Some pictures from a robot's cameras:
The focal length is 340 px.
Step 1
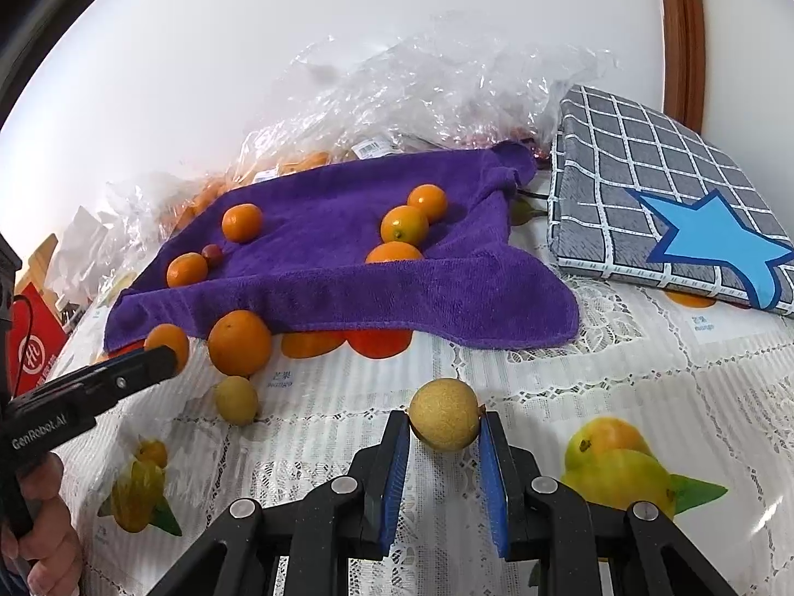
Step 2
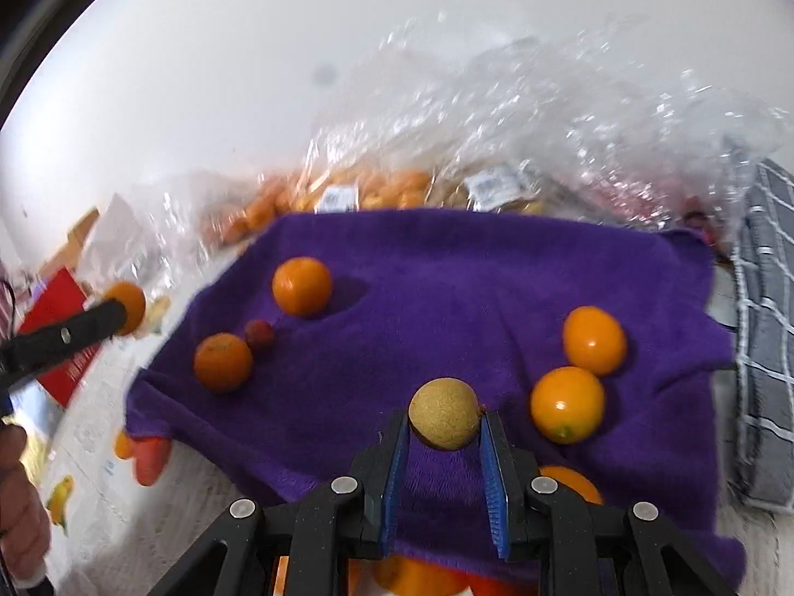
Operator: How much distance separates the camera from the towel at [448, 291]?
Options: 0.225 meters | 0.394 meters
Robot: 0.225 meters
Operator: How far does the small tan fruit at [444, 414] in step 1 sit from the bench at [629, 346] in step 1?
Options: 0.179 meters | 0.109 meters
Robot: 0.109 meters
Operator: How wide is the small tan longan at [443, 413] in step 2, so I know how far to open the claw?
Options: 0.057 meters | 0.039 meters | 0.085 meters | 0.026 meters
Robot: 0.026 meters
